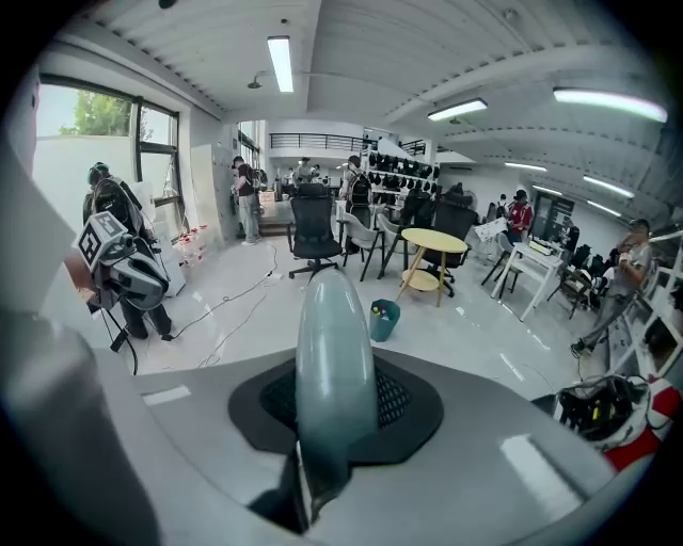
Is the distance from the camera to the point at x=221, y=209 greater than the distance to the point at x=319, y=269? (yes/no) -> yes
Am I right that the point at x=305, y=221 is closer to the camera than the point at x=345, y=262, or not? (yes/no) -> yes
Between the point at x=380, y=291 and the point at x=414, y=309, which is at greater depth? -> the point at x=380, y=291
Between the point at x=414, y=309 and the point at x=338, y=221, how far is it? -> 1.19 m
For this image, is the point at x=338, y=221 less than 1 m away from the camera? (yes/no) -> no
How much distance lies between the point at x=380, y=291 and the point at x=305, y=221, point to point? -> 1.20 m
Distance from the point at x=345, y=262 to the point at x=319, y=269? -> 0.50 m
